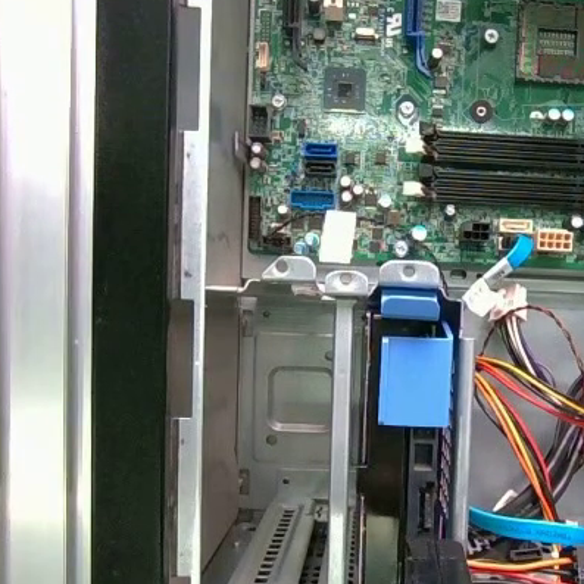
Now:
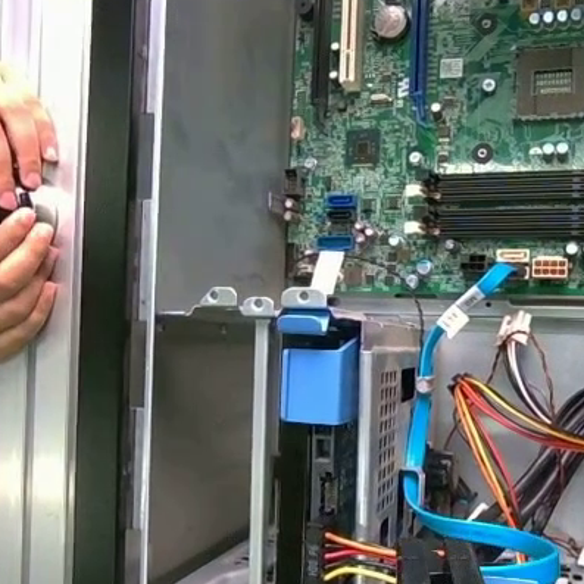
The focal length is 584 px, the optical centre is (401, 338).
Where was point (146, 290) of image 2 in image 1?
[191, 258]
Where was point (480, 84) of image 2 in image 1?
[480, 34]
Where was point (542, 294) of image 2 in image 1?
[534, 268]
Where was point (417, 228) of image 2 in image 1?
[418, 190]
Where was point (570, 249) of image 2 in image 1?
[575, 222]
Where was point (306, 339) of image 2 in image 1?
[407, 324]
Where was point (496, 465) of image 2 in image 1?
[530, 450]
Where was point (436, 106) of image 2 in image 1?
[437, 52]
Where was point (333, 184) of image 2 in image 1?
[307, 130]
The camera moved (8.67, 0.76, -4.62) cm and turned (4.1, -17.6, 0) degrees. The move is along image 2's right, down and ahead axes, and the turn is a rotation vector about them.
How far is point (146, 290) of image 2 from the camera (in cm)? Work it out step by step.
Match in image 1: (191, 258)
Lens distortion: small
With the camera's turn undone = (191, 258) rotated by (-4.1, 17.6, 0) degrees = (380, 304)
Parallax in x = 380 - 146 = 234 px
Pixels from centre = 380 - 401 = -21 px
Depth = (focal length × move right - pixels from centre × move ahead) / parallax = (584 × 8.67 - (-21) × (-4.62)) / 234 = (5063.28 - 97.02) / 234 = 4966.26 / 234 = 21.2 cm
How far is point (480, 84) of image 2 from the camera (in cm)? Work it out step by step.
Match in image 1: (480, 34)
Lens distortion: small
With the camera's turn undone = (480, 34) rotated by (-4.1, 17.6, 0) degrees = (670, 60)
Parallax in x = 670 - 480 = 190 px
Pixels from centre = 670 - 401 = 269 px
Depth = (focal length × move right - pixels from centre × move ahead) / parallax = (584 × 8.67 - 269 × (-4.62)) / 190 = (5063.28 - (-1242.78)) / 190 = 6306.06 / 190 = 33.2 cm
